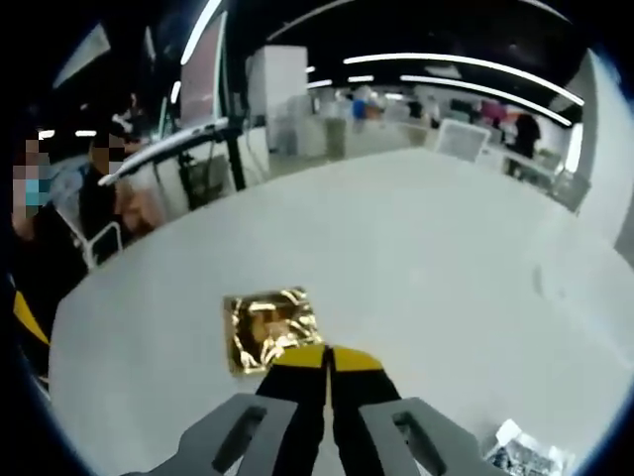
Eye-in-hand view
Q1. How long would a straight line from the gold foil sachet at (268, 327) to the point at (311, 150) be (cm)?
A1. 339.8cm

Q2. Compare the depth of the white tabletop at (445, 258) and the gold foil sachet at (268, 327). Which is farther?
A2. the white tabletop

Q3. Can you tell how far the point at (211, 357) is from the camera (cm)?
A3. 11.3cm

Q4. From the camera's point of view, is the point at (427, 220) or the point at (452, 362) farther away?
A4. the point at (427, 220)

